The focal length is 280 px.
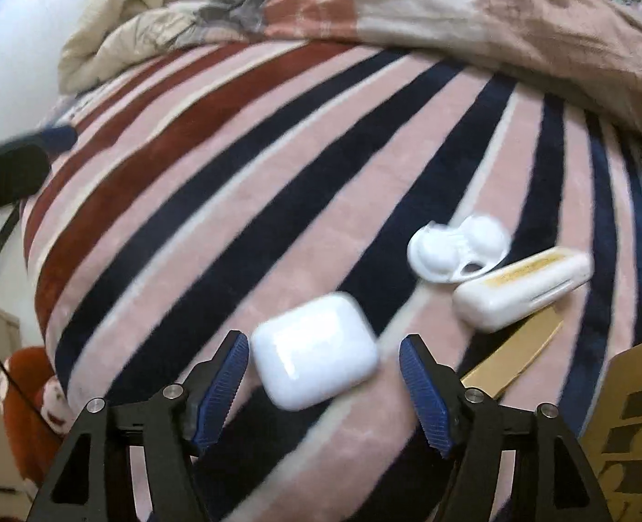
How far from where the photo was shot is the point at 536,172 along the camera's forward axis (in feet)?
0.55

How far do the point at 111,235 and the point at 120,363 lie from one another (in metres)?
0.10

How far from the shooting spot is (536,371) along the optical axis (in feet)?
0.35

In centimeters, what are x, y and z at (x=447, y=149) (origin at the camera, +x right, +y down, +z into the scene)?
(9.2, -8.2, 18.1)

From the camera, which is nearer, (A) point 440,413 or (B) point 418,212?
(A) point 440,413

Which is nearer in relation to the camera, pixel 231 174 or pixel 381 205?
pixel 381 205

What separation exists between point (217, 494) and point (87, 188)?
0.943 ft

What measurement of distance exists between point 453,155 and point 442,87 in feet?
0.38

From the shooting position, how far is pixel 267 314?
137mm

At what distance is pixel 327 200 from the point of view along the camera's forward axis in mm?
167

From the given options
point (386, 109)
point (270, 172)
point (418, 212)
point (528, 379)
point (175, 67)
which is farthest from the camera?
point (175, 67)

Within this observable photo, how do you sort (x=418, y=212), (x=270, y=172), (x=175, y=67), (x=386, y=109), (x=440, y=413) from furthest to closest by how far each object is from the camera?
(x=175, y=67) > (x=386, y=109) > (x=270, y=172) > (x=418, y=212) > (x=440, y=413)

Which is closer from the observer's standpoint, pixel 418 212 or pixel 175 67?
pixel 418 212

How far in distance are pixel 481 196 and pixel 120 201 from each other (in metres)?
0.27

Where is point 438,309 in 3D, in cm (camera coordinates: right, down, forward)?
(5.8, 2.4, 13.0)

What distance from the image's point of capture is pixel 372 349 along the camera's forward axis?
0.11 metres

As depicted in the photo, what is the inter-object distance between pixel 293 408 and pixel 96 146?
364 millimetres

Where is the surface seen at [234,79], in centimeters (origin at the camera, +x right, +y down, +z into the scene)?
(-9.8, -20.8, 26.5)

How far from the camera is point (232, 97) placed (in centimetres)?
24.2

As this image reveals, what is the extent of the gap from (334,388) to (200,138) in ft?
0.72

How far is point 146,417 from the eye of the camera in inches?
2.37

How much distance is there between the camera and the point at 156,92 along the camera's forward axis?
0.940ft

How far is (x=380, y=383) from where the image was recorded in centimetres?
11.7
